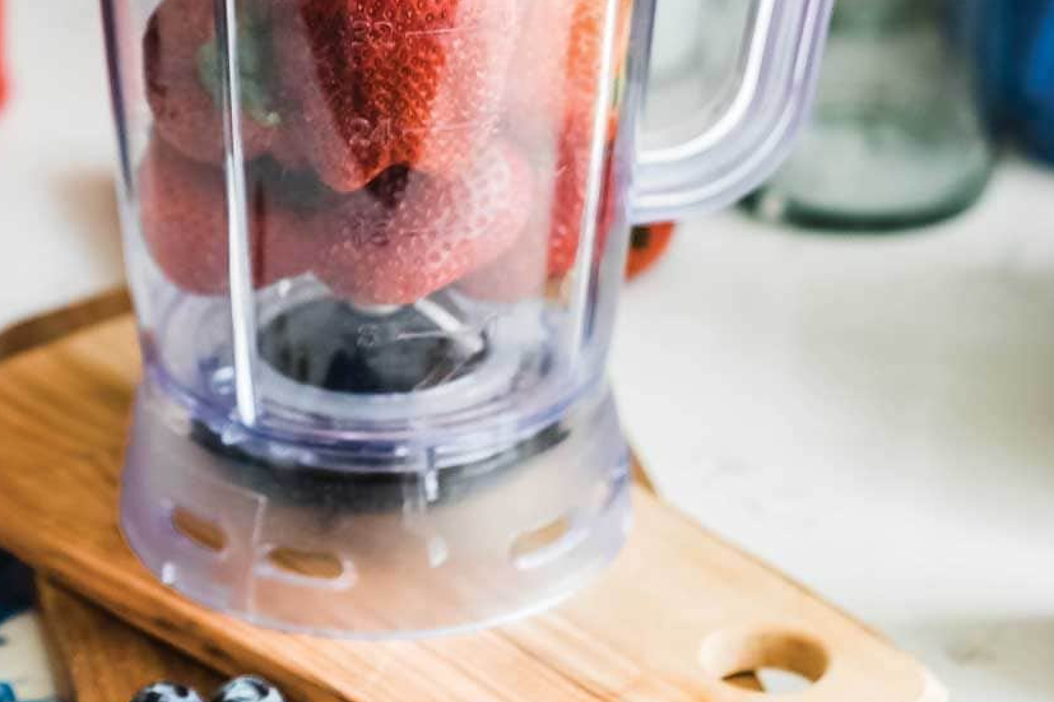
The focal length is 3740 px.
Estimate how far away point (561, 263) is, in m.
0.75
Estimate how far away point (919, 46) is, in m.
0.97
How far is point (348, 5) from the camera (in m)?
0.70
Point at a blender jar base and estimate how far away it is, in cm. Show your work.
Position in the image: (372, 525)
Edge pixels: (121, 525), (625, 530)
Apparent span = sqrt((625 - 121)**2 + (530 - 525)**2) = 504 px
True span ~ 10.1 cm
Depth = focal length * true span / apparent span = 3740 * 10.1 / 504 = 74.9 cm
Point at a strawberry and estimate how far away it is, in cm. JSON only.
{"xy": [394, 54], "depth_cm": 70.0}
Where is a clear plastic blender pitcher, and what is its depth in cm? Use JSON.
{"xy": [413, 83], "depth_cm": 70.3}
